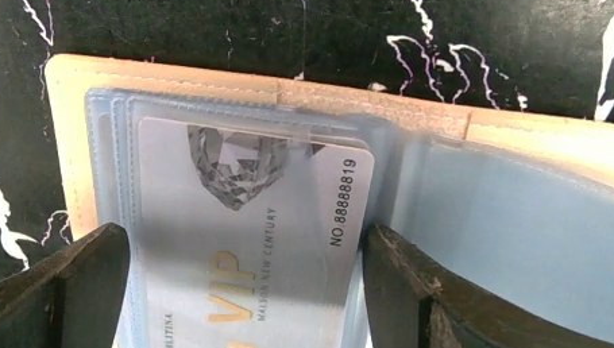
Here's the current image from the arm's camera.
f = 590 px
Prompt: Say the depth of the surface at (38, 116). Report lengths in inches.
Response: 6.0 in.

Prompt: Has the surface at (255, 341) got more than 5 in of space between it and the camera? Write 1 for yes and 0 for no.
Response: 1

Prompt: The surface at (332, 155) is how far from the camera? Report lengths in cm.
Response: 13.5 cm.

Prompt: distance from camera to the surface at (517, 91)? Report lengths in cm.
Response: 12.8 cm.

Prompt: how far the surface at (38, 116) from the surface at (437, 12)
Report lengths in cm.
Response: 10.6 cm.

